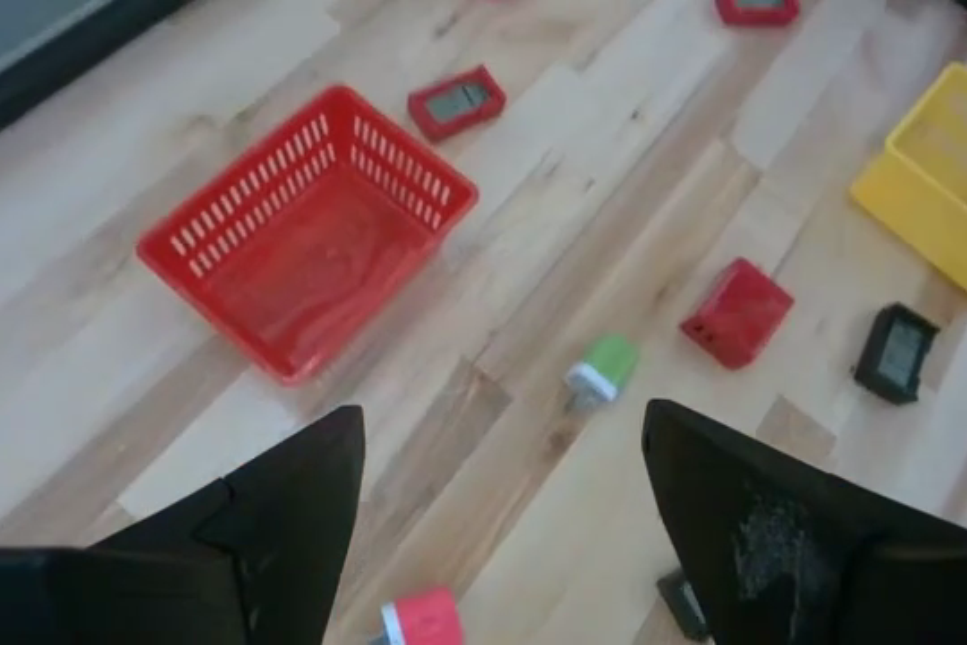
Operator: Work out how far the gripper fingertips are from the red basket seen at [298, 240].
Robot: About 29.0 cm.
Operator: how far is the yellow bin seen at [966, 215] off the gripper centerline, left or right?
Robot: Right 32.3 cm.
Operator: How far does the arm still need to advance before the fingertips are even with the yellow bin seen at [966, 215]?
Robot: About 28.4 cm.
